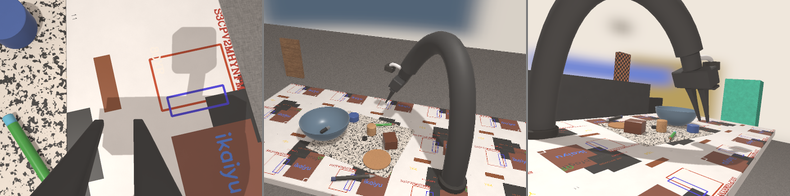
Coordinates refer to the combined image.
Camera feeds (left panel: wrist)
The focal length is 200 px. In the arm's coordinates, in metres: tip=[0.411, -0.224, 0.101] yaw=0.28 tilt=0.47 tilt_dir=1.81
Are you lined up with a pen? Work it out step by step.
Pen: pixel (26, 146)
Spot straight below the gripper: (122, 123)
Offset right in the image ≈ -0.093 m
Offset up in the image ≈ -0.021 m
Image right, in the arm's axes = (cos(yaw), sin(yaw)) = (cos(0.28), sin(0.28)) = (0.961, 0.276)
Image up, in the arm's axes = (-sin(yaw), cos(yaw)) = (-0.276, 0.961)
Move = offset right * image right + offset up * image up = -0.093 * (0.961, 0.276) + (-0.021) * (-0.276, 0.961) = (-0.084, -0.046) m
Target = tip + move = (0.411, -0.224) + (-0.084, -0.046) = (0.327, -0.270) m
Length of the move = sqrt((-0.084)^2 + (-0.046)^2) = 0.096 m
Lined up (within 0.02 m)? 0.096 >= 0.02, so no
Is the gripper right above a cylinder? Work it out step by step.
Cylinder: pixel (8, 23)
Spot straight below the gripper: (122, 123)
Offset right in the image ≈ -0.108 m
Offset up in the image ≈ 0.097 m
Image right, in the arm's axes = (cos(yaw), sin(yaw)) = (cos(0.28), sin(0.28)) = (0.961, 0.276)
Image up, in the arm's axes = (-sin(yaw), cos(yaw)) = (-0.276, 0.961)
Move = offset right * image right + offset up * image up = -0.108 * (0.961, 0.276) + 0.097 * (-0.276, 0.961) = (-0.131, 0.063) m
Target = tip + move = (0.411, -0.224) + (-0.131, 0.063) = (0.280, -0.161) m
Length of the move = sqrt((-0.131)^2 + 0.063^2) = 0.145 m
Lined up (within 0.02 m)? 0.145 >= 0.02, so no
